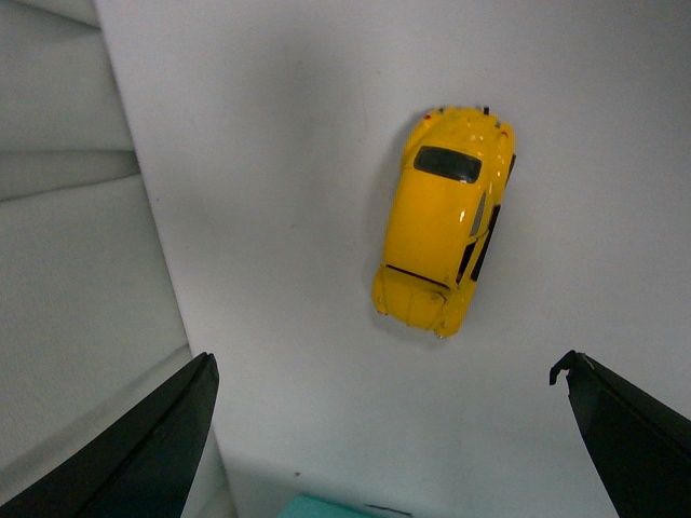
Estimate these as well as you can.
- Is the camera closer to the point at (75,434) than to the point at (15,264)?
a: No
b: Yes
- a
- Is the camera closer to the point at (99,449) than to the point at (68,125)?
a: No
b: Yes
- b
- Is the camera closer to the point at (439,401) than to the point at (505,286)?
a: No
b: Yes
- a
